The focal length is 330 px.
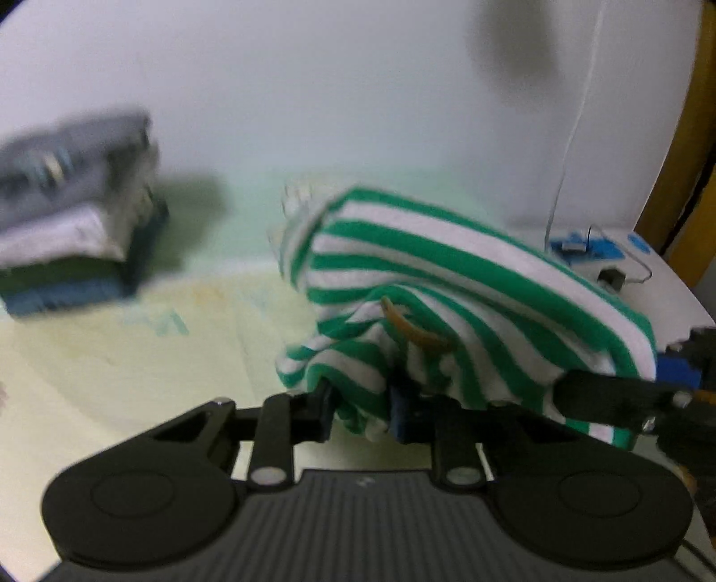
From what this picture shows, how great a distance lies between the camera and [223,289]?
299 millimetres

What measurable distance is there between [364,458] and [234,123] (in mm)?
474

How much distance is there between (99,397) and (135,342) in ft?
0.21

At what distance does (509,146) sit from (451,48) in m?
0.25

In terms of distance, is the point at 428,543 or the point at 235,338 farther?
the point at 235,338

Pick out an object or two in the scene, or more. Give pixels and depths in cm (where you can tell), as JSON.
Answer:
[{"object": "small blue gadget", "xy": [582, 249]}, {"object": "green striped shirt", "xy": [430, 278]}, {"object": "desk", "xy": [134, 358], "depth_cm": 23.1}]

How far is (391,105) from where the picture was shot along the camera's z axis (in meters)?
0.48

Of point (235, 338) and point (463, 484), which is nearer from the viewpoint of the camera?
point (463, 484)

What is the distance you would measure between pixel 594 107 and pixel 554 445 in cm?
87.4

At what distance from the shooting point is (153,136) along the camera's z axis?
0.38 meters

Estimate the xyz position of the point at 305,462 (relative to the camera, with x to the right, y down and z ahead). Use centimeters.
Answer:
(-4.1, 10.4, 19.3)

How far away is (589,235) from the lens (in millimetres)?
712

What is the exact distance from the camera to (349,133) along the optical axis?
49.9 cm

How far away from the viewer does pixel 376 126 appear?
0.50 meters

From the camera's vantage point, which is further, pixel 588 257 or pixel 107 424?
pixel 588 257

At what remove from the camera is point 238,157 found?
46.4 centimetres

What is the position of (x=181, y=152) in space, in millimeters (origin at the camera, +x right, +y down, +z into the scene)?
(-289, -227, 419)

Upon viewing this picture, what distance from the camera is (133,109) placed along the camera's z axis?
0.34m
